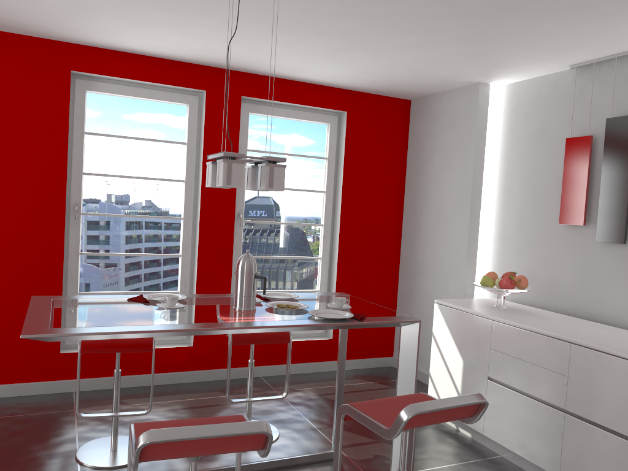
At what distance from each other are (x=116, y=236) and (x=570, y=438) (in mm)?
3439

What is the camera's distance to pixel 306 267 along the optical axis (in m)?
5.04

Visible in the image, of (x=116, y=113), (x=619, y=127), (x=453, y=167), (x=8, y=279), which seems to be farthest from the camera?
(x=453, y=167)

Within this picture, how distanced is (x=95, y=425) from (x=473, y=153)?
3.44 m

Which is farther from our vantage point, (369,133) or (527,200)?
(369,133)

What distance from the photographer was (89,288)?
14.0 feet

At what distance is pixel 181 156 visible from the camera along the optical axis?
449cm

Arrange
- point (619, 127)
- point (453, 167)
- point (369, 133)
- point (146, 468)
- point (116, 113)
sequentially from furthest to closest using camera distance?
1. point (369, 133)
2. point (453, 167)
3. point (116, 113)
4. point (619, 127)
5. point (146, 468)

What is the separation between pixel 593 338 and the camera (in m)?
3.01

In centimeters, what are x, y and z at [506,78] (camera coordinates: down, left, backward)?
(-122, -150, -423)

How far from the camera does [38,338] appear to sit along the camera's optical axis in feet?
6.34

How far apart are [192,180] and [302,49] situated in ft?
4.77

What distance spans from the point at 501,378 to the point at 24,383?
11.0 ft

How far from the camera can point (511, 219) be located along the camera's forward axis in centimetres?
430

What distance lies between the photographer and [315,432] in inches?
144

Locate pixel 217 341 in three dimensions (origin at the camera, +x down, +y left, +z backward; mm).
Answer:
(900, 817, -4600)

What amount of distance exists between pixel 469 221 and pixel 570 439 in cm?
192

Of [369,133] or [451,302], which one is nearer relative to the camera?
[451,302]

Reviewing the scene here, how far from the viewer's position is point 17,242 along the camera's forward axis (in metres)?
3.92

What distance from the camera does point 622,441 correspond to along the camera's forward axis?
269 cm

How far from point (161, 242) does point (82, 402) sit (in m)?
1.33

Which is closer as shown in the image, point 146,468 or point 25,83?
point 146,468

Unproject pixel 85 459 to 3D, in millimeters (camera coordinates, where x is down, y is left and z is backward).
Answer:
(1263, 1291, -3073)
